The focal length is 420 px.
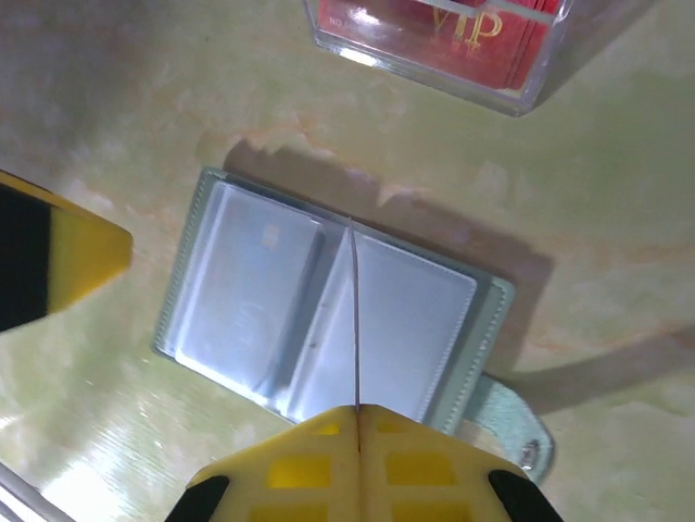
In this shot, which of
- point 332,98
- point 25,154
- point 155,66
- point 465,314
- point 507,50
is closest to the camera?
point 507,50

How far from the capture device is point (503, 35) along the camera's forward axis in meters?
0.152

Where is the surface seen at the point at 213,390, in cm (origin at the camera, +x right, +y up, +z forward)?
(-7.3, -6.9, 22.6)

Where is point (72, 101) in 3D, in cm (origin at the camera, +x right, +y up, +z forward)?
(-16.3, 9.3, 24.4)

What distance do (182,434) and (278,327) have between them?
0.093 m

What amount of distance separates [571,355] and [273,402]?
13.6 centimetres

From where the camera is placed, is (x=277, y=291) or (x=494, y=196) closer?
(x=494, y=196)

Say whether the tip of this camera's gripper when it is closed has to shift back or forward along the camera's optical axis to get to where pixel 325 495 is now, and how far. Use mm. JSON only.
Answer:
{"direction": "back", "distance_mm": 34}

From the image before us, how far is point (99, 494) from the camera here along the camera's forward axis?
25.4cm

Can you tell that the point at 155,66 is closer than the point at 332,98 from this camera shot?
No

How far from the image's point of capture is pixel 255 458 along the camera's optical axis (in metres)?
0.069

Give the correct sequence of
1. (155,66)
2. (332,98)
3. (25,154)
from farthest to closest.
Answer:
(25,154)
(155,66)
(332,98)

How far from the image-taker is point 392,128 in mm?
191

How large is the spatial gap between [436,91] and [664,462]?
7.00 inches

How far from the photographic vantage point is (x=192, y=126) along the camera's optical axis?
0.727 feet

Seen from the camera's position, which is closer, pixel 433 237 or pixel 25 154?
pixel 433 237

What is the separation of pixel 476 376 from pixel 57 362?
24.8 cm

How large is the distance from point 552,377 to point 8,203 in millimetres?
202

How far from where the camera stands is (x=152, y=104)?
0.748ft

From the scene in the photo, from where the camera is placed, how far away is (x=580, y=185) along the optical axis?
0.170m

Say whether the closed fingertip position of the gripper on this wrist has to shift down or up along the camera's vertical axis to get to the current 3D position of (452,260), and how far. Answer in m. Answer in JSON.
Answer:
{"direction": "up", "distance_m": 0.037}

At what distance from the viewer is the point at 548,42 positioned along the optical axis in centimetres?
14.8

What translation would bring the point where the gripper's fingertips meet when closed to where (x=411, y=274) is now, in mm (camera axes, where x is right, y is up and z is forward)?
(24, 31, 90)

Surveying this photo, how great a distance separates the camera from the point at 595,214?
0.169 m

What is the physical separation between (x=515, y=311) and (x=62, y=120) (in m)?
0.271

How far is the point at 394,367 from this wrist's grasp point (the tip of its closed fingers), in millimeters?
96

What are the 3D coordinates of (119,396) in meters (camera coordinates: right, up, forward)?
(-0.135, -0.079, 0.245)
